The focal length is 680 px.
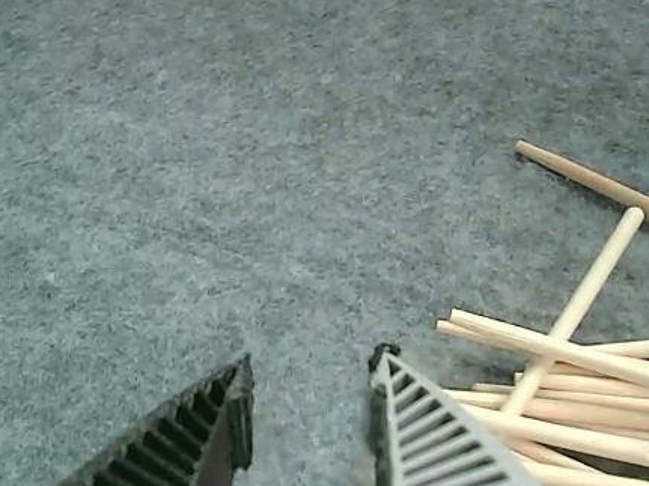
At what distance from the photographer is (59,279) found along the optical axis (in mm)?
219

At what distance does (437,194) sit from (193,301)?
9.5 centimetres

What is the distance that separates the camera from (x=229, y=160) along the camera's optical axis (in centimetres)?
25.2

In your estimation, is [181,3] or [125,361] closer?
[125,361]

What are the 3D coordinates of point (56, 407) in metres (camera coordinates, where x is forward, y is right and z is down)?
(0.196, -0.080, 0.049)

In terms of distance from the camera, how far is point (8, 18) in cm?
29.5

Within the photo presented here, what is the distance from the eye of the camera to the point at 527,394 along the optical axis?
0.188 m

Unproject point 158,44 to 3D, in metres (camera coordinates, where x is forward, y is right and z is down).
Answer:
(0.287, -0.070, -0.084)

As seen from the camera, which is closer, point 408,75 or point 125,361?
point 125,361

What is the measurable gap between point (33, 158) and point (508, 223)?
0.173m

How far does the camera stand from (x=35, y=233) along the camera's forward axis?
22.9cm

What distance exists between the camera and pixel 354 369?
0.213 metres

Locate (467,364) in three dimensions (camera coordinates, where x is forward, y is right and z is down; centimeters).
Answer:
(21.5, 4.4, 3.8)

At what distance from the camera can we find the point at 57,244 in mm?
227

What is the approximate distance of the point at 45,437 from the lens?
0.627 ft

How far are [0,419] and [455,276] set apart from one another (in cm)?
15.0

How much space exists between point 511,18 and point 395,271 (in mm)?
137

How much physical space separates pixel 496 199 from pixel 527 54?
77mm

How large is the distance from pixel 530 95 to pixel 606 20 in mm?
61

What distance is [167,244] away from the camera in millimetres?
230
